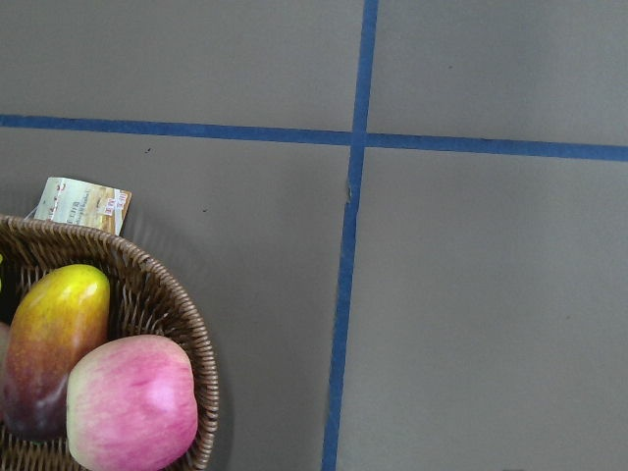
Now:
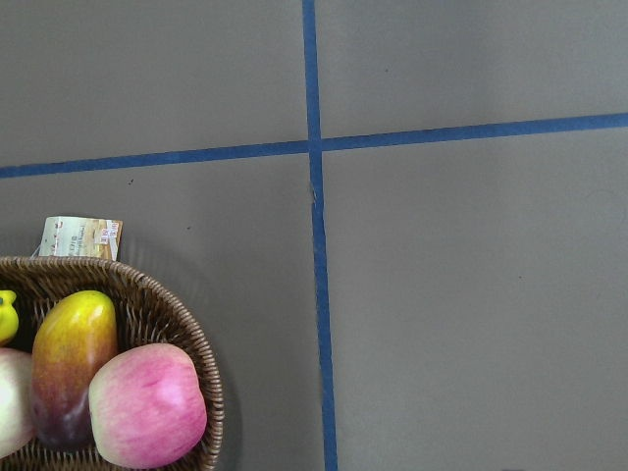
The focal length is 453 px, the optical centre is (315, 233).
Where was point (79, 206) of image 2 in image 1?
[87, 170]
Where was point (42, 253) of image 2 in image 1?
[38, 216]
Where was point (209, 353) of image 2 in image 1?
[210, 355]
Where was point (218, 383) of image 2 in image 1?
[215, 389]
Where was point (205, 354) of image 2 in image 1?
[205, 355]
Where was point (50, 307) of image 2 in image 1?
[38, 277]
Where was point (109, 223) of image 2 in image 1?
[117, 193]
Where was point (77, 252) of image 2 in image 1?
[77, 220]
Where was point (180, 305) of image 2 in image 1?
[184, 296]
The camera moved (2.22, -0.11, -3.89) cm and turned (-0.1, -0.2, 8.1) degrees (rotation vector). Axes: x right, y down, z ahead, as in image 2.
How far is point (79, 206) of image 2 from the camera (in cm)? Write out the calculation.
Same point in image 1: (87, 170)
Lens distortion: small
Without the rotation = (87, 170) rotated by (0.1, 0.2, -8.1) degrees = (82, 202)
Disparity in y = 202 − 206 = -4 px, too small to triangulate
Depth ≈ 39.0 cm
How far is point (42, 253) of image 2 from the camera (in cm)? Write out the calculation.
Same point in image 1: (38, 216)
Lens distortion: small
Without the rotation = (38, 216) rotated by (0.1, 0.2, -8.1) degrees = (40, 254)
Disparity in x = 40 − 42 = -2 px, too small to triangulate
Depth ≈ 38.5 cm
